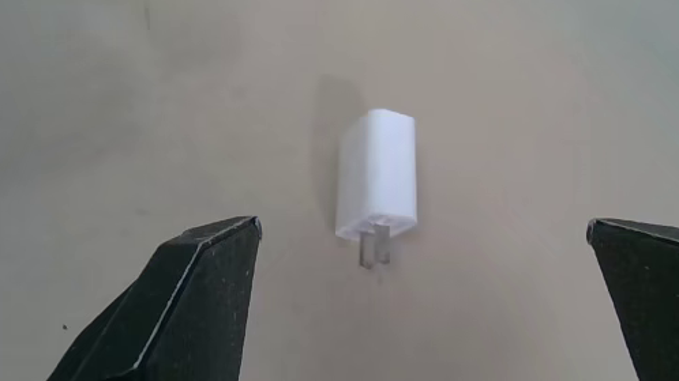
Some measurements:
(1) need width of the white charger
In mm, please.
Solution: About 34 mm.
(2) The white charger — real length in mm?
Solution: 63 mm, roughly.
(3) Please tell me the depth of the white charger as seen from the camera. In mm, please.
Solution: Approximately 213 mm.
